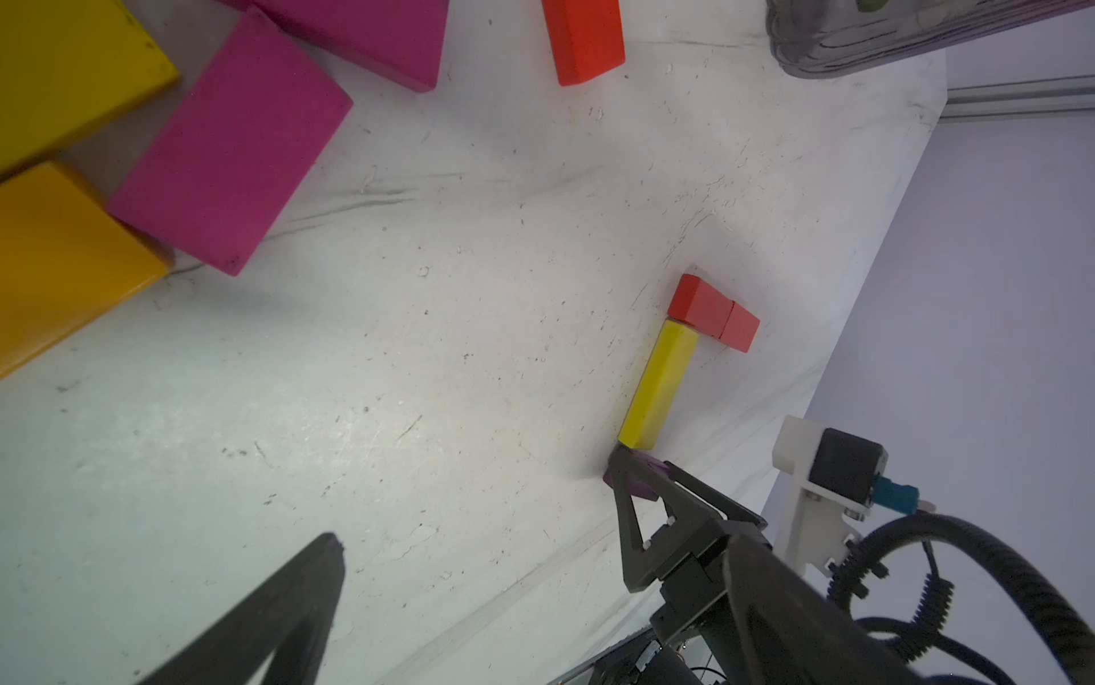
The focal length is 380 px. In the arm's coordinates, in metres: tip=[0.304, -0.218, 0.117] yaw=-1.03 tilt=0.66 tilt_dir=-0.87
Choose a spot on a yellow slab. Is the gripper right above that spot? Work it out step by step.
Yellow slab: pixel (85, 65)
Going straight down, the gripper lands at: (403, 393)
Error right in the picture: about -0.062 m
Error up in the picture: about 0.103 m
Picture right, in the arm's axes = (cos(yaw), sin(yaw)) = (cos(-1.03), sin(-1.03)) = (0.515, -0.857)
Picture up, in the arm's axes = (-sin(yaw), cos(yaw)) = (0.857, 0.515)
Move = error right * picture right + error up * picture up = -0.062 * (0.515, -0.857) + 0.103 * (0.857, 0.515) = (0.056, 0.106) m
Target = tip + move = (0.304, -0.218) + (0.056, 0.106) = (0.360, -0.112) m
Distance to move = sqrt(0.056^2 + 0.106^2) = 0.120 m
Lined up (within 0.02 m)? 0.120 >= 0.02, so no
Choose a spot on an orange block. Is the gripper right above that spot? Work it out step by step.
Orange block: pixel (583, 22)
Going straight down, the gripper lands at: (403, 393)
Error right in the picture: about 0.082 m
Error up in the picture: about 0.135 m
Picture right, in the arm's axes = (cos(yaw), sin(yaw)) = (cos(-1.03), sin(-1.03)) = (0.515, -0.857)
Picture up, in the arm's axes = (-sin(yaw), cos(yaw)) = (0.857, 0.515)
Move = error right * picture right + error up * picture up = 0.082 * (0.515, -0.857) + 0.135 * (0.857, 0.515) = (0.158, -0.001) m
Target = tip + move = (0.304, -0.218) + (0.158, -0.001) = (0.462, -0.219) m
Distance to move = sqrt(0.158^2 + (-0.001)^2) = 0.158 m
Lined up (within 0.02 m)? 0.158 >= 0.02, so no
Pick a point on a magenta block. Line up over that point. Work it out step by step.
Magenta block: pixel (214, 179)
Going straight down, the gripper lands at: (403, 393)
Error right in the picture: about -0.045 m
Error up in the picture: about 0.082 m
Picture right, in the arm's axes = (cos(yaw), sin(yaw)) = (cos(-1.03), sin(-1.03)) = (0.515, -0.857)
Picture up, in the arm's axes = (-sin(yaw), cos(yaw)) = (0.857, 0.515)
Move = error right * picture right + error up * picture up = -0.045 * (0.515, -0.857) + 0.082 * (0.857, 0.515) = (0.047, 0.081) m
Target = tip + move = (0.304, -0.218) + (0.047, 0.081) = (0.351, -0.137) m
Distance to move = sqrt(0.047^2 + 0.081^2) = 0.094 m
Lined up before moving (within 0.02 m)? 0.094 >= 0.02, so no
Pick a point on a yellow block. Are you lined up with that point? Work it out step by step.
Yellow block: pixel (674, 346)
Going straight down, the gripper lands at: (403, 393)
Error right in the picture: about 0.181 m
Error up in the picture: about -0.020 m (measured parallel to the ground, though from here the point appears above the landing spot)
Picture right, in the arm's axes = (cos(yaw), sin(yaw)) = (cos(-1.03), sin(-1.03)) = (0.515, -0.857)
Picture up, in the arm's axes = (-sin(yaw), cos(yaw)) = (0.857, 0.515)
Move = error right * picture right + error up * picture up = 0.181 * (0.515, -0.857) + (-0.020) * (0.857, 0.515) = (0.076, -0.165) m
Target = tip + move = (0.304, -0.218) + (0.076, -0.165) = (0.380, -0.383) m
Distance to move = sqrt(0.076^2 + (-0.165)^2) = 0.182 m
Lined up (within 0.02 m)? 0.182 >= 0.02, so no
